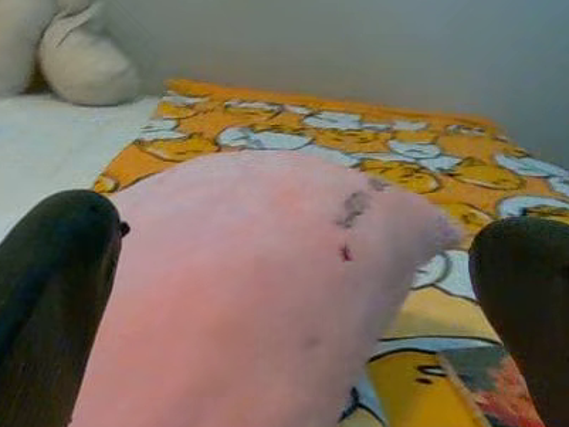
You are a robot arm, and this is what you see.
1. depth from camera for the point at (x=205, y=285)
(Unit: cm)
27.0 centimetres
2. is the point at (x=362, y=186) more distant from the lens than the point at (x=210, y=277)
yes
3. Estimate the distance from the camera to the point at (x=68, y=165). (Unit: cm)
76.6 centimetres
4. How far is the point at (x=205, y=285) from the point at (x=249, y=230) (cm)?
4.9 centimetres
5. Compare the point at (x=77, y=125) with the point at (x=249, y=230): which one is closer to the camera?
the point at (x=249, y=230)
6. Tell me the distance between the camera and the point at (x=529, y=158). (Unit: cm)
94.7 centimetres
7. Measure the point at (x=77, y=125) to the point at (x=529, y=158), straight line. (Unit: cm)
73.7 centimetres
